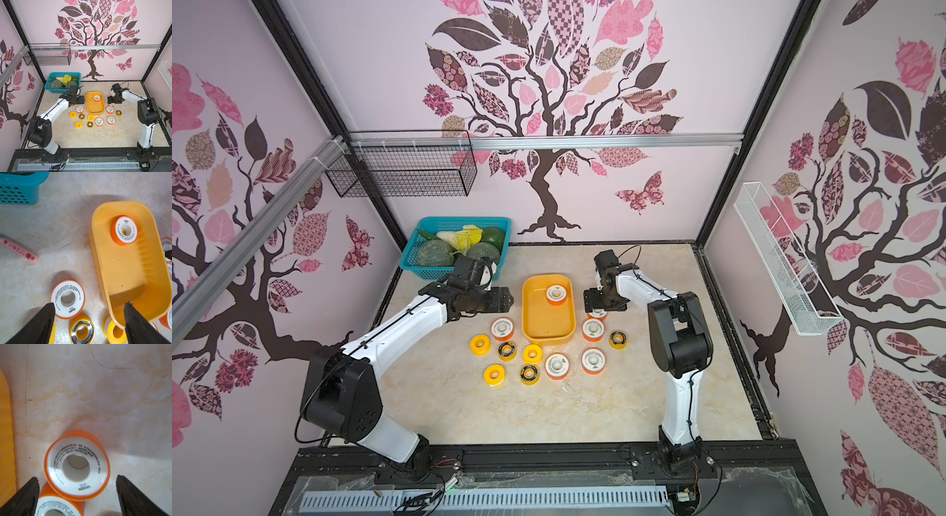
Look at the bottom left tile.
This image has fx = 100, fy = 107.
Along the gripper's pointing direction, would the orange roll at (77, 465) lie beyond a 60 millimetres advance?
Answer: no
